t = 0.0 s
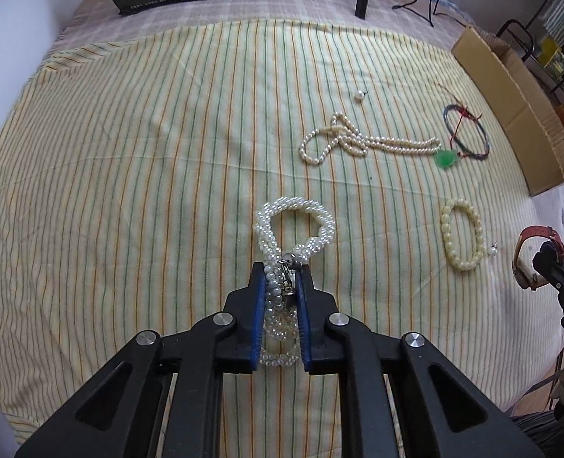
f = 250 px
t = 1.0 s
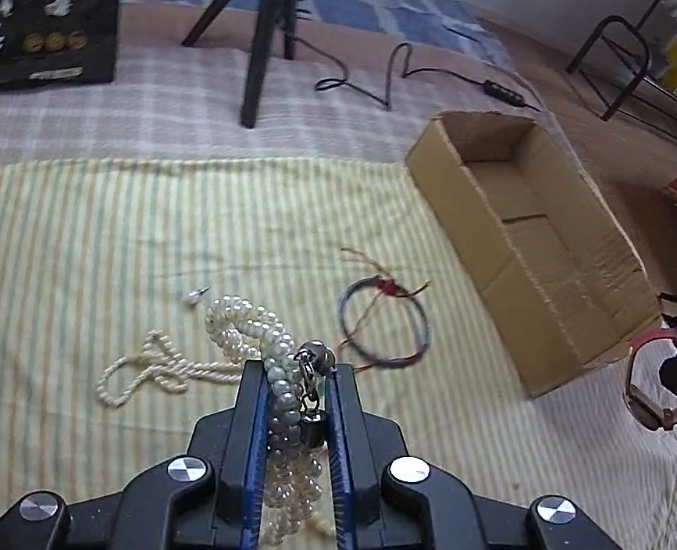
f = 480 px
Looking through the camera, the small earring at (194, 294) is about 30.2 cm away.
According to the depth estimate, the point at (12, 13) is 28.5 cm from the camera.
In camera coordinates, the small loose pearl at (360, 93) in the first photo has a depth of 18.7 cm.
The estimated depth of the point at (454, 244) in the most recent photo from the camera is 41.2 cm.
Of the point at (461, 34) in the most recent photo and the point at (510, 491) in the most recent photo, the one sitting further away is the point at (461, 34) in the most recent photo.
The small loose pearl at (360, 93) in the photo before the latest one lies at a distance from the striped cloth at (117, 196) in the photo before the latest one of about 21.3 cm.
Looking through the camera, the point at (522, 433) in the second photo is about 34.2 cm away.
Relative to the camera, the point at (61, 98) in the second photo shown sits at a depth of 34.9 cm.
